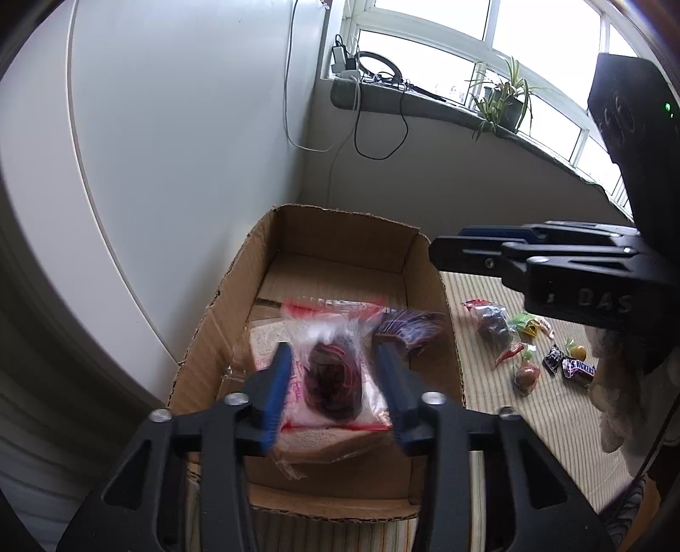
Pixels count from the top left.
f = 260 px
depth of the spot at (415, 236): 10.7 inches
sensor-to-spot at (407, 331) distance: 7.6 inches
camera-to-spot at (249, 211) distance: 12.5 inches
